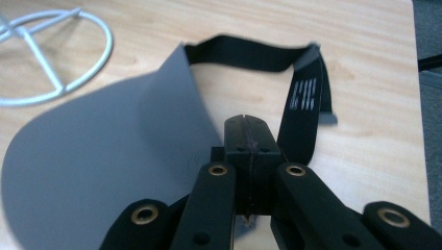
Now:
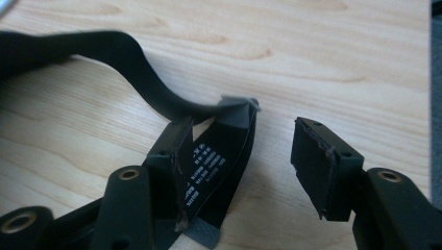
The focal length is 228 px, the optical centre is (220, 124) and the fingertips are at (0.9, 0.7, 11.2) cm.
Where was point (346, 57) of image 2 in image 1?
[356, 116]
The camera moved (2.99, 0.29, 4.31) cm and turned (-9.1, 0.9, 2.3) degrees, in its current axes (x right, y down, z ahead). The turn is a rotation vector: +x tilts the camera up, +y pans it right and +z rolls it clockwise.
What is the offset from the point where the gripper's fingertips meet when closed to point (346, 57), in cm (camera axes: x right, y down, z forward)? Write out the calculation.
Same point in image 1: (356, 116)
Lens distortion: small
Without the rotation = (356, 116) rotated by (9.1, -0.9, -2.3) degrees = (353, 74)
Parallax in y = 74 - 57 = 17 px
Pixels from centre = 74 - 124 = -50 px
Depth = (focal length · move down - pixels from centre · move ahead) / parallax = (228 · 0.29 - (-50) · 4.31) / 17 = (66.12 - (-215.5)) / 17 = 281.62 / 17 = 16.6 cm
Right of the camera = (x - centre x) · depth / focal length = (346 - 220) · 16.6 / 228 = 9.2 cm
Down from the camera = (y - centre y) · depth / focal length = (57 - 124) · 16.6 / 228 = -4.9 cm
Offset = (right, down, depth) - fingertips = (9.2, -4.9, 16.6) - (0.9, 0.7, 11.2) = (8.3, -5.6, 5.4) cm
Is that point where the fingertips would close? no
